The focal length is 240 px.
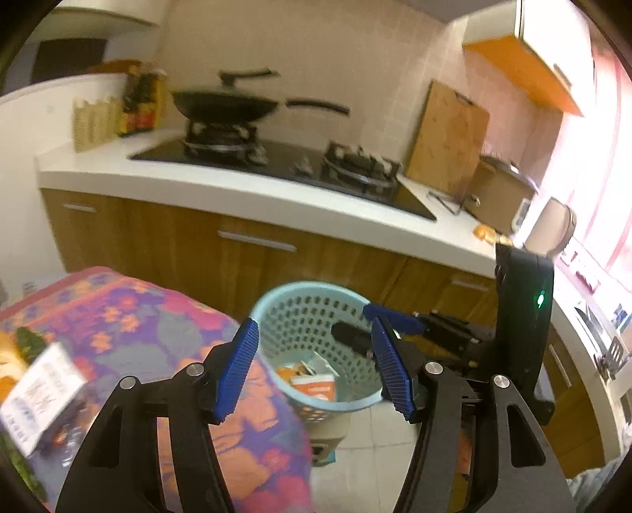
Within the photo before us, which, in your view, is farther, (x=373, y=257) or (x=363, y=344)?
(x=373, y=257)

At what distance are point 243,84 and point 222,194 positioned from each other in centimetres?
65.7

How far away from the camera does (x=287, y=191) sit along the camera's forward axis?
401 mm

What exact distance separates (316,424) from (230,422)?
0.37 meters

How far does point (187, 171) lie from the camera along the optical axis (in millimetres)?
386

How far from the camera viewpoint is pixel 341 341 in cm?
17.5

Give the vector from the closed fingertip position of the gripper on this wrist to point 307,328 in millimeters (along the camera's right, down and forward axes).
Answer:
(-20, 119, 412)

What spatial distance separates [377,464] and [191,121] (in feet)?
4.21

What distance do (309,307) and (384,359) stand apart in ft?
1.38

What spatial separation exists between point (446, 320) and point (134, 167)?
0.57 meters

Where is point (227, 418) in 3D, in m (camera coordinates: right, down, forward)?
(-0.087, 0.156, 0.193)

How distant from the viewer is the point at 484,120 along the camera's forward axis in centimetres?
72.1

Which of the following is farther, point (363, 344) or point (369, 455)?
point (369, 455)

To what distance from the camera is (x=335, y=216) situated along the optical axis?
395 mm

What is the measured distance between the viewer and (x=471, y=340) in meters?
0.16

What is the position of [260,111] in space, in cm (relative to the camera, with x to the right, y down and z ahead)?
(-14.1, -38.3, 52.1)

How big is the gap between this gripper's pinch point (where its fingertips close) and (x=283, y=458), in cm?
16.4

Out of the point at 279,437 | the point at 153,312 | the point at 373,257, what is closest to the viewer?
the point at 279,437

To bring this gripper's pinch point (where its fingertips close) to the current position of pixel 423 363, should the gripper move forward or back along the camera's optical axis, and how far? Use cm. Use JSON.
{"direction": "back", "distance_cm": 5.3}

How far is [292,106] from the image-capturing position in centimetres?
54.7

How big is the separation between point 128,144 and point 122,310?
1.877ft

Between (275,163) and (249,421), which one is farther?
(275,163)

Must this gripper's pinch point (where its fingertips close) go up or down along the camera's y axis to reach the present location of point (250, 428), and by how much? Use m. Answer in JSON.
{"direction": "down", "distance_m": 0.129}

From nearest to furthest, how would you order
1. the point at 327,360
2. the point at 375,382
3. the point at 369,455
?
the point at 375,382 < the point at 327,360 < the point at 369,455

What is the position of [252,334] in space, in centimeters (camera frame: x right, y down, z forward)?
(-3.1, 3.5, 11.1)

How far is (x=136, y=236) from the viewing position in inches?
16.79

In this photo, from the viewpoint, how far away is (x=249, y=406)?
21.1 centimetres
